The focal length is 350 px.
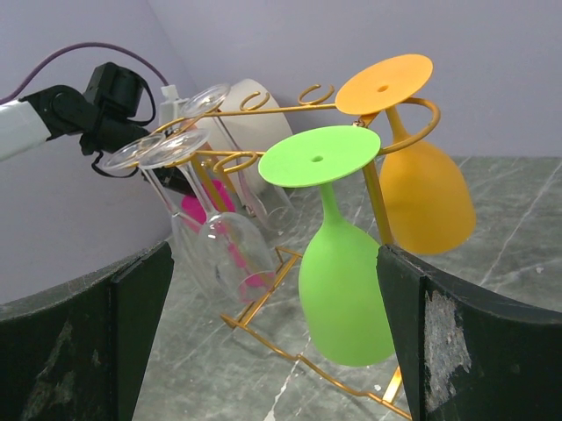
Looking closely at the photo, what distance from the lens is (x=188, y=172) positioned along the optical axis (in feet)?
1.047

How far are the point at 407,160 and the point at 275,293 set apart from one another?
38.0 centimetres

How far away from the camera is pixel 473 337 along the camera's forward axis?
0.247ft

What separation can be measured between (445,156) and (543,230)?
309mm

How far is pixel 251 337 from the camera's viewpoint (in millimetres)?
551

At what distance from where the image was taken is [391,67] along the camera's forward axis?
274 mm

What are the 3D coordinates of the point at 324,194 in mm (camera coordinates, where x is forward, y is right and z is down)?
(216, 23, -9)

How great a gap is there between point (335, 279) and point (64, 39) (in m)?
0.775

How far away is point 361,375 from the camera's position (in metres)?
0.442

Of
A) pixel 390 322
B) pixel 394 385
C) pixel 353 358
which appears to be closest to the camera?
pixel 390 322

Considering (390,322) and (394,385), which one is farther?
(394,385)

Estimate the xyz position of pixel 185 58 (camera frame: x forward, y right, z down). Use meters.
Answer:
(0.897, -0.266, -0.392)

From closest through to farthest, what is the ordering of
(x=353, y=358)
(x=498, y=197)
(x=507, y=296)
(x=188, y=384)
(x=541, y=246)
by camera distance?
(x=353, y=358), (x=507, y=296), (x=541, y=246), (x=188, y=384), (x=498, y=197)

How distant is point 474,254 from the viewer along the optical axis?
510 millimetres

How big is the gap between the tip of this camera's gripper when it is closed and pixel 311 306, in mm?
121

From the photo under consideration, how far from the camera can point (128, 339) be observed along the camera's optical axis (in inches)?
4.22

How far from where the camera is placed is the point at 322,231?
0.795 ft

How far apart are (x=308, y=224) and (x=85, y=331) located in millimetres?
629

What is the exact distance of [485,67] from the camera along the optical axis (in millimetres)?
559

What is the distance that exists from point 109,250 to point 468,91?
0.818m

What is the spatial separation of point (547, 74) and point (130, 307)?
65.3 centimetres

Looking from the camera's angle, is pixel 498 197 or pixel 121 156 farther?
pixel 498 197

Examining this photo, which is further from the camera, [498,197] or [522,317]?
[498,197]

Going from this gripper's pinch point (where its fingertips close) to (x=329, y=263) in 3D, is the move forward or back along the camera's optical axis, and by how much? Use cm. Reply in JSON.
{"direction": "forward", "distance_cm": 8.8}

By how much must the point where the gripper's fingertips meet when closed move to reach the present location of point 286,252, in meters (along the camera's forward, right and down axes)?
(0.515, 0.001, 0.068)

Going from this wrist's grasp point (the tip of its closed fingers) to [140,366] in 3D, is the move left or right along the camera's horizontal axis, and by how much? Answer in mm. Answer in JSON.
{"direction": "left", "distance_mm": 47}

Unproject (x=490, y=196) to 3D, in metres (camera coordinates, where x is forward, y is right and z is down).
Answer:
(0.581, 0.344, -0.019)
